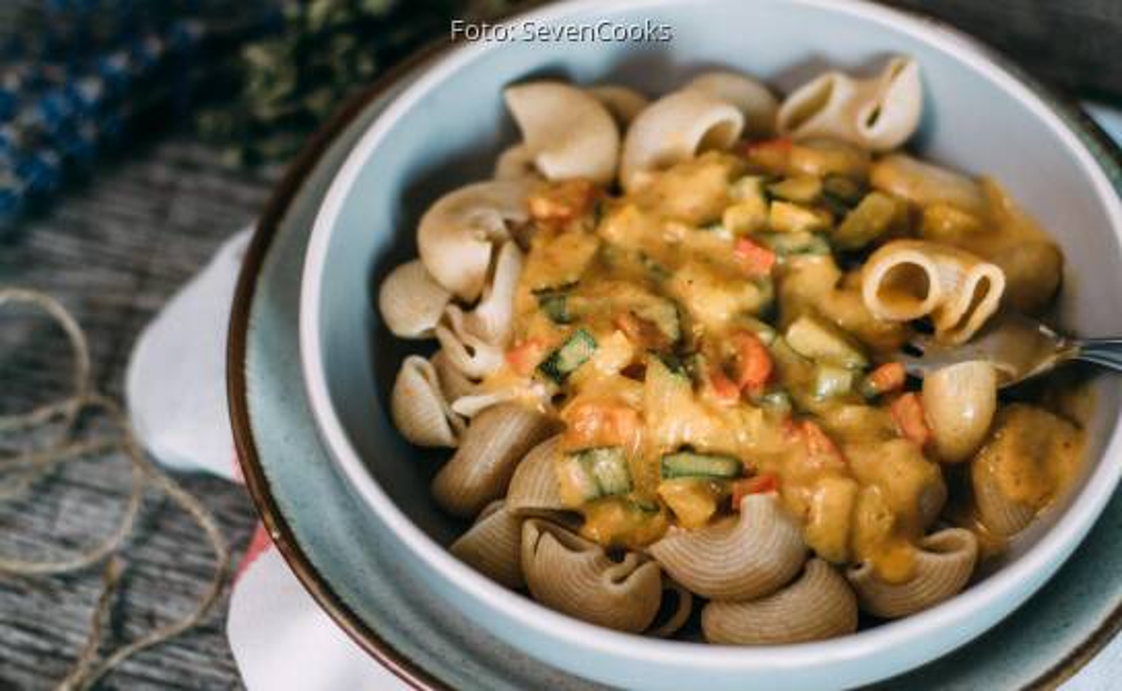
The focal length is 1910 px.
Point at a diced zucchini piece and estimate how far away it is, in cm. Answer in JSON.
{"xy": [823, 343], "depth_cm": 40.1}
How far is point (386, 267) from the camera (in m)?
0.43
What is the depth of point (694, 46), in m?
0.46
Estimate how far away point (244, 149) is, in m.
0.53
